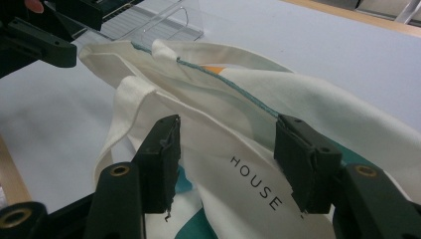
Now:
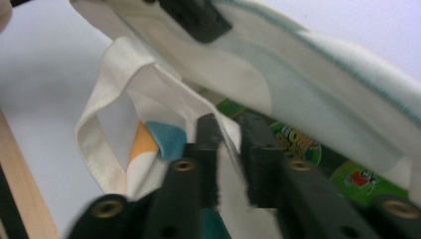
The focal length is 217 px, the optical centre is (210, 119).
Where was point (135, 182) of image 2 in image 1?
hidden
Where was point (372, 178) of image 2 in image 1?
hidden
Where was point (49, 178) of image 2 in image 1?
hidden
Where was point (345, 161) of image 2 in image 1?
hidden
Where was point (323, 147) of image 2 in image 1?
hidden
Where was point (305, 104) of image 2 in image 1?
hidden
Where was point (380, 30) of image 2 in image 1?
[347, 57]
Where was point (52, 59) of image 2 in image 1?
[58, 109]
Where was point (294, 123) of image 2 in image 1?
hidden
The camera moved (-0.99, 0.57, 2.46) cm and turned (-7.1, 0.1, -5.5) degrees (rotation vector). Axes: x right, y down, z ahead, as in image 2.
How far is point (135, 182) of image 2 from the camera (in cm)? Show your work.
Same point in image 1: hidden, so can't triangulate
Estimated depth ≈ 18.8 cm
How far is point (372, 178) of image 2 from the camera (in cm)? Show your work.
Same point in image 1: hidden, so can't triangulate
Estimated depth ≈ 16.7 cm
